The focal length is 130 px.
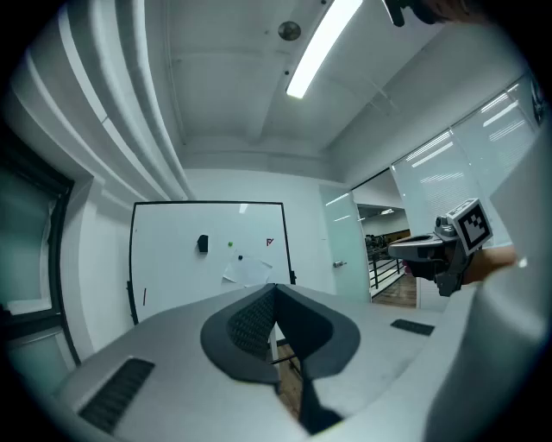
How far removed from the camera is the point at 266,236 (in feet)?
3.271

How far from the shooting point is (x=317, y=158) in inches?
103.56

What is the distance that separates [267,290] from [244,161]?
2248mm

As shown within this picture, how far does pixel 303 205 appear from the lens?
2068mm

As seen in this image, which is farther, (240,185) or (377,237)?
(377,237)

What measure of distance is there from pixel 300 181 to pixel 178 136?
216.8 cm

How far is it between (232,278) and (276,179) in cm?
165.5

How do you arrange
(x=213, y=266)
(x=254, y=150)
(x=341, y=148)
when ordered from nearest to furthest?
1. (x=213, y=266)
2. (x=254, y=150)
3. (x=341, y=148)

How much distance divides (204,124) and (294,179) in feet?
5.786

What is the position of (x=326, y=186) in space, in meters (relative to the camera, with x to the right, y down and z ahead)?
(0.964, -0.649, 2.347)

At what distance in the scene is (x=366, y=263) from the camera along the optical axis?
85.54 inches

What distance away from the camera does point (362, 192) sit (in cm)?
239.1

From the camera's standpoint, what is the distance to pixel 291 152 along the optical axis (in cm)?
236.2

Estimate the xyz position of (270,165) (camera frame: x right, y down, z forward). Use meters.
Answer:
(-0.095, -0.972, 2.169)

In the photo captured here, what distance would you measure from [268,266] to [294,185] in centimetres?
156.6

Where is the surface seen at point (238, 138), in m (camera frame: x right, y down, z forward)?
(-0.681, -1.504, 2.098)

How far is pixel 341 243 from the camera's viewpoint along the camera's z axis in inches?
83.04

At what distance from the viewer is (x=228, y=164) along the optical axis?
1912 mm

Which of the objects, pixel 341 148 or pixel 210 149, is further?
pixel 341 148

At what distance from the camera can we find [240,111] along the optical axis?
1602 millimetres

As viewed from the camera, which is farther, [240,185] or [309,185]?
[309,185]

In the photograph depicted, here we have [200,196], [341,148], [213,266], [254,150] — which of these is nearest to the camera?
[213,266]

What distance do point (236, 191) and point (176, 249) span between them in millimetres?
1226
